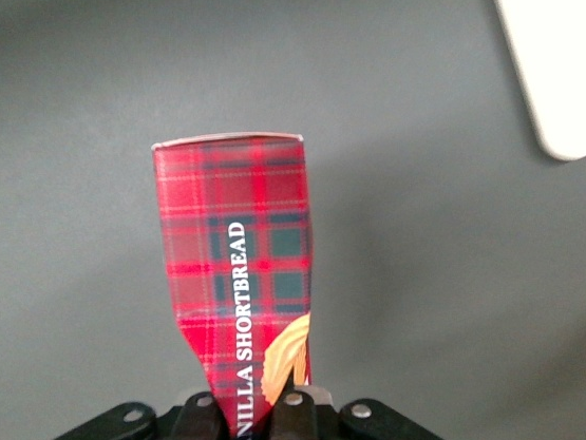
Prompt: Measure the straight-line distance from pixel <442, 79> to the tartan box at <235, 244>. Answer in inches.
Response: 13.9 inches.

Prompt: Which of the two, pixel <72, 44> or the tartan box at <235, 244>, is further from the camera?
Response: Pixel <72, 44>.

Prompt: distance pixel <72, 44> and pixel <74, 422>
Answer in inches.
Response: 14.9 inches.

